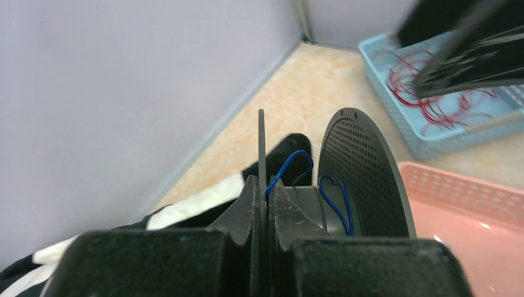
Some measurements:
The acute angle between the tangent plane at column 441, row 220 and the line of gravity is 90 deg.
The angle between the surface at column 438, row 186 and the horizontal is 84 deg.
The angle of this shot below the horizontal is 49 deg.
